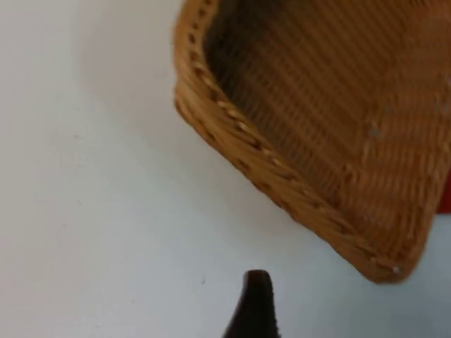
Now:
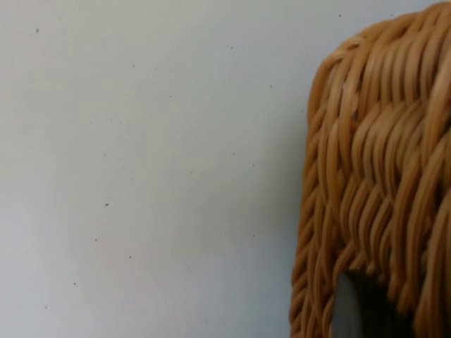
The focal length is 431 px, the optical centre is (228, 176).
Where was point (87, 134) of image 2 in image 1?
[44, 90]
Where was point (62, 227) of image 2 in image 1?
[55, 162]
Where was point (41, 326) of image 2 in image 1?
[70, 238]
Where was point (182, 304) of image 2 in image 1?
[181, 201]
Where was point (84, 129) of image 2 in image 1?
[41, 86]
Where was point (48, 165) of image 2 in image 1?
[25, 120]
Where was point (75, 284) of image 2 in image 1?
[83, 202]
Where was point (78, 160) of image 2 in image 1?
[46, 110]
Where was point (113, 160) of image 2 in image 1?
[73, 103]
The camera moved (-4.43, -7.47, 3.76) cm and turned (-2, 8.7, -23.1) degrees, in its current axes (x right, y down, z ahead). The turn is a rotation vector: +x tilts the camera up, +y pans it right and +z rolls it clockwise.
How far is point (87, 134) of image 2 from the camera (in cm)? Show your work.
In image 1: (44, 90)
Lens distortion: small
Corrected for the turn = (44, 90) rotated by (2, -8.7, 23.1) degrees = (18, -17)
Shift in y = -17 - 134 = -151 px
Pixels from centre = -17 - 176 = -193 px
Depth = (focal length × move down - pixels from centre × move ahead) / shift = (431 × (-7.47) - (-193) × 3.76) / (-151) = (-3219.57 - (-725.68)) / (-151) = -2493.89 / (-151) = 16.5 cm
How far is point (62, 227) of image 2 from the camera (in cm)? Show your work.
In image 1: (55, 162)
Lens distortion: small
Corrected for the turn = (55, 162) rotated by (2, -8.7, 23.1) degrees = (-1, 60)
Shift in y = 60 - 227 = -167 px
Pixels from centre = 60 - 176 = -116 px
Depth = (focal length × move down - pixels from centre × move ahead) / shift = (431 × (-7.47) - (-116) × 3.76) / (-167) = (-3219.57 - (-436.16)) / (-167) = -2783.41 / (-167) = 16.7 cm
